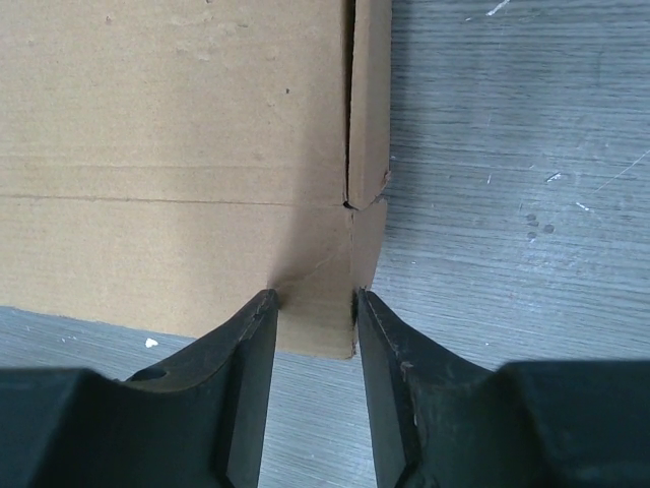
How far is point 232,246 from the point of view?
0.151 metres

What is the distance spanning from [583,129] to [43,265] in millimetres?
241

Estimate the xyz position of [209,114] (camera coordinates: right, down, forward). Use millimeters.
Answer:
(-39, -48, 142)

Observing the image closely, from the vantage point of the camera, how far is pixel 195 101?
0.142 m

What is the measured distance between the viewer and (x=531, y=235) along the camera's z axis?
6.99 inches

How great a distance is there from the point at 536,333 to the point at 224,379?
17.0cm

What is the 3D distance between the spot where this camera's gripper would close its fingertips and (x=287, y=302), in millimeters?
10

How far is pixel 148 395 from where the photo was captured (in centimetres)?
4.4

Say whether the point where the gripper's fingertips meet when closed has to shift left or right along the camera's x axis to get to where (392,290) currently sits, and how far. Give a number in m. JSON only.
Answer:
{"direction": "right", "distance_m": 0.040}

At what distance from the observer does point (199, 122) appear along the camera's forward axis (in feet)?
0.471

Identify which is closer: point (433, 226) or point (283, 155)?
point (283, 155)

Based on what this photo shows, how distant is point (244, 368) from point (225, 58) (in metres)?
0.104

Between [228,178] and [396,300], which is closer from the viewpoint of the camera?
[228,178]

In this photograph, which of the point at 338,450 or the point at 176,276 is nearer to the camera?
the point at 176,276

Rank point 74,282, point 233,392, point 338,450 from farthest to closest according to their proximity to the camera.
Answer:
point 338,450, point 74,282, point 233,392

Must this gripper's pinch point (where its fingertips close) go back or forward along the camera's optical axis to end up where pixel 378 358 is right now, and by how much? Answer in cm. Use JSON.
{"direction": "back", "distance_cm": 5.4}

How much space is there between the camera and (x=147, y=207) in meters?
0.158

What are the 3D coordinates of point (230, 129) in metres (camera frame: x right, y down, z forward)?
(-0.032, -0.042, 0.141)

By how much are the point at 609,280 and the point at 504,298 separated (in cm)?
4.4

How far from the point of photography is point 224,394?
7.3cm

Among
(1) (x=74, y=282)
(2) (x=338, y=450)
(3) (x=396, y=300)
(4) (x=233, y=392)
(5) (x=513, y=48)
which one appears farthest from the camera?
(2) (x=338, y=450)

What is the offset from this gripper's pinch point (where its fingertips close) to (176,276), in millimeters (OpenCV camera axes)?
(-56, -7, 12)

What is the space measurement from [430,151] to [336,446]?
18.8 centimetres

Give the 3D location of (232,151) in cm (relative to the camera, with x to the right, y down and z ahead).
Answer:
(-3.1, -3.4, 14.2)

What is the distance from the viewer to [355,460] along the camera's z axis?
0.822 ft

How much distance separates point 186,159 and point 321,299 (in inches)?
2.85

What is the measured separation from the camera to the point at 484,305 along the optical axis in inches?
7.64
